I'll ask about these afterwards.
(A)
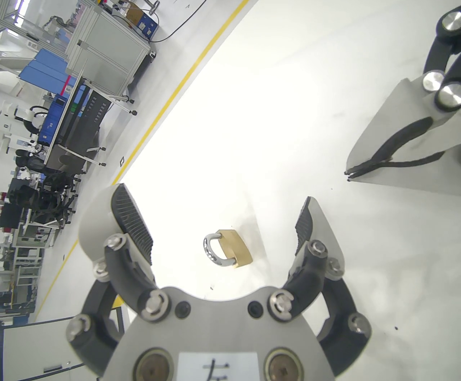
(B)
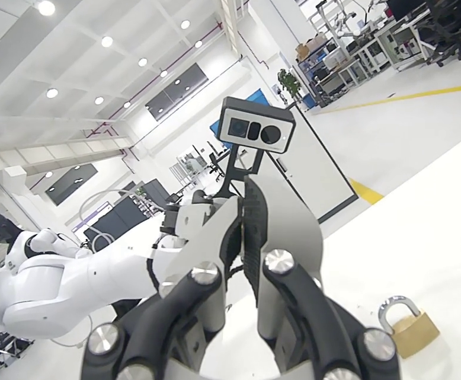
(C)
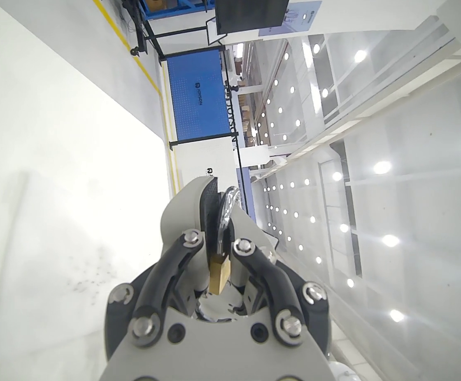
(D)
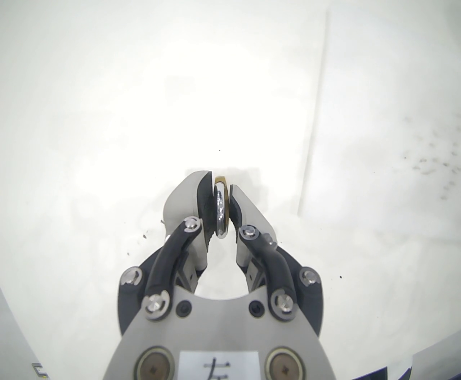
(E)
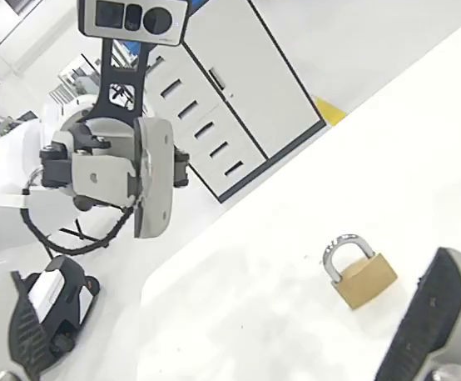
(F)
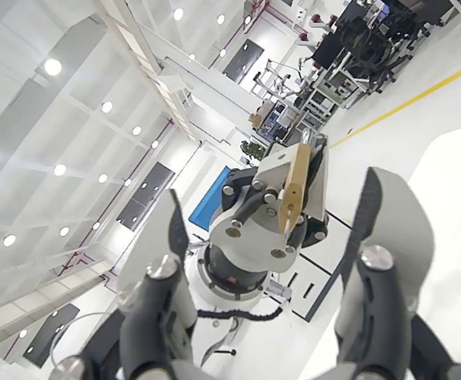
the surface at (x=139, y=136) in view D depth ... 15.7 cm
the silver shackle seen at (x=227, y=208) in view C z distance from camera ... 11.2 cm
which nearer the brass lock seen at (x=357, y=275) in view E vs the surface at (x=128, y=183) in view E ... The surface at (x=128, y=183) in view E
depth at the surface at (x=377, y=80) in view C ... 392.1 cm
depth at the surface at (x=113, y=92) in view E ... 31.1 cm
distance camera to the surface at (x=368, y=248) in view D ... 16.6 cm
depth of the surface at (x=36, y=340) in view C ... 19.2 cm
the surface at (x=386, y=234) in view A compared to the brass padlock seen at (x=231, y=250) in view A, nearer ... The surface at (x=386, y=234) in view A
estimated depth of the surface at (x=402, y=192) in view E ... 38.5 cm
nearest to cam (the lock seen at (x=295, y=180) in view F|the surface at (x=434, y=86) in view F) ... The lock seen at (x=295, y=180) in view F
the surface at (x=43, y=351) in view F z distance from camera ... 512.9 cm
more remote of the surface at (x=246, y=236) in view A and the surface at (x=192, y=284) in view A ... The surface at (x=192, y=284) in view A
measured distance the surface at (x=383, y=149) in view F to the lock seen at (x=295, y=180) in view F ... 296.7 cm
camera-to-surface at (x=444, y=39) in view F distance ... 279.5 cm
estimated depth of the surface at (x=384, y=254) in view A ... 13.3 cm
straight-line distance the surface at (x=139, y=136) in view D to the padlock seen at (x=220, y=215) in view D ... 11.3 cm
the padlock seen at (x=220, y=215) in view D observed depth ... 10.4 cm
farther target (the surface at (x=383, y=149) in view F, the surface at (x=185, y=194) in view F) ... The surface at (x=185, y=194) in view F
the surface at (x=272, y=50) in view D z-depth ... 14.6 cm
